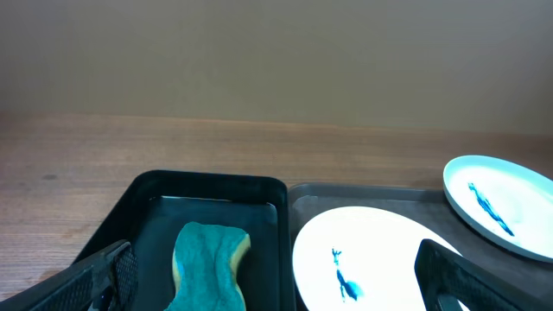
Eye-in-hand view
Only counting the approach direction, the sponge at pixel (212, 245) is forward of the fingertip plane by 13.1 cm.
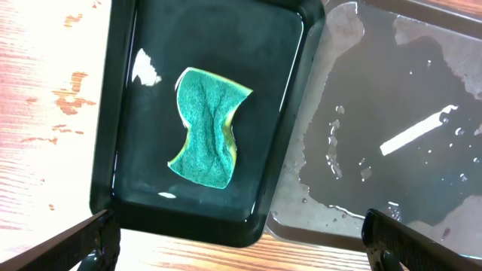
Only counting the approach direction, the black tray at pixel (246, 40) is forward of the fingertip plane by 20.3 cm.
